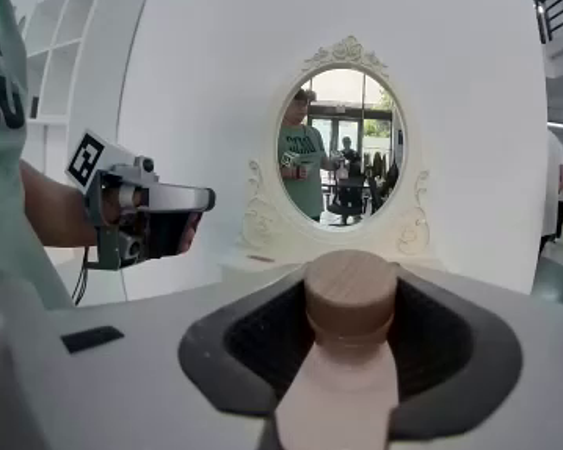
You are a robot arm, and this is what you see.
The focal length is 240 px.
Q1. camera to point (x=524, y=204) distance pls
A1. Relative to the camera, point (x=524, y=204) sits at a depth of 65.6 cm.

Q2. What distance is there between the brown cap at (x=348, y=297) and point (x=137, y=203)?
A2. From the brown cap at (x=348, y=297) to point (x=137, y=203) it is 25.9 cm.

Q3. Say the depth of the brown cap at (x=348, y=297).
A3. The depth of the brown cap at (x=348, y=297) is 8.8 cm.

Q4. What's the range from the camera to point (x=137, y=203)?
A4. The range from the camera to point (x=137, y=203) is 26.3 cm.

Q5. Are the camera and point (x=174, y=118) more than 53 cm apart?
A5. yes

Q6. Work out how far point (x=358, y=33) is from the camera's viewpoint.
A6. The photo places point (x=358, y=33) at a depth of 61.6 cm.

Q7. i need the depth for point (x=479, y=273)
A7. Point (x=479, y=273) is at a depth of 77.2 cm.

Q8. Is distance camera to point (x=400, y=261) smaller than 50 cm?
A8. no

